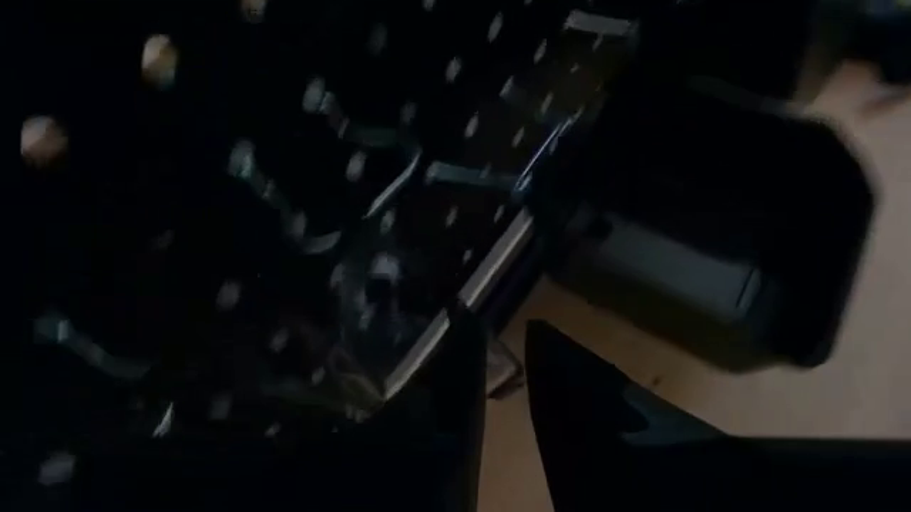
What depth would a depth sensor at the camera report for the hook @ (456, 177), in mm? Answer: 226 mm.
In the photo, does the hook @ (456, 177) appear to the left of the hand? (yes/no) Answer: Yes.
Vertically, in the tool's frame, how far is it from the tool tip's line to the hook @ (456, 177), in mm? Answer: Up by 17 mm.
